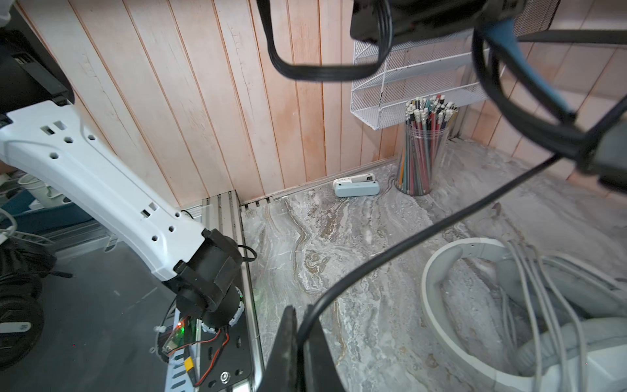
[request] Depth ordering question: the point at x=219, y=98 in front of the white headphones located at x=431, y=306 relative to the camera? Return JSON.
[reply] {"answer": false}
[request] I'm trying to figure out how much farther back the point at x=76, y=64 is than the point at x=541, y=294. Any idea (inches)? Round it. Return JSON.
[reply] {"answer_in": 6}
[request] What's the depth of the pale stapler located at x=356, y=184 in this frame (inches)? Round it. Return JSON.
[reply] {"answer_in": 21}
